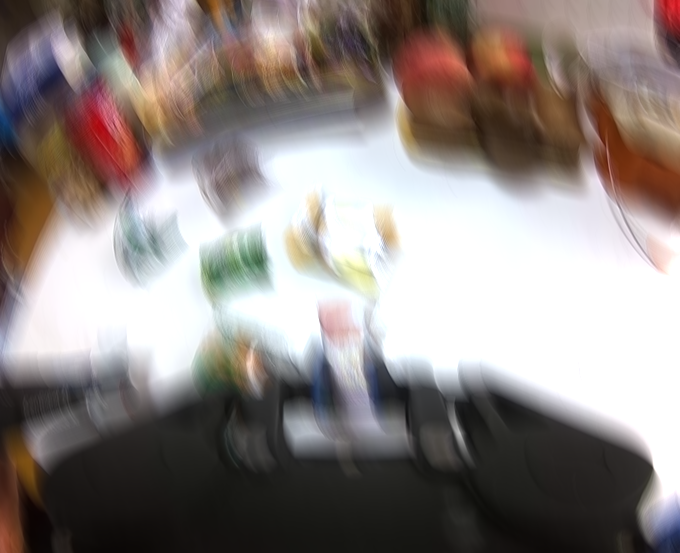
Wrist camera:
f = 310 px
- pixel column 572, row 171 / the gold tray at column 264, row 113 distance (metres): 0.321
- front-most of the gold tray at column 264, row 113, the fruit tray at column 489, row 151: fruit tray
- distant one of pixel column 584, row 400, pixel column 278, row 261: pixel column 278, row 261
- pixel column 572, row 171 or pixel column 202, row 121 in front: pixel column 572, row 171
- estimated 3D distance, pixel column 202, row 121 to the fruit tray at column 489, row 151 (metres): 0.304
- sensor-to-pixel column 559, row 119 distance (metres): 0.214
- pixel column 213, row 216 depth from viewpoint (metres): 0.290
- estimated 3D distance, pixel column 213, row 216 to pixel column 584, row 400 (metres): 0.351
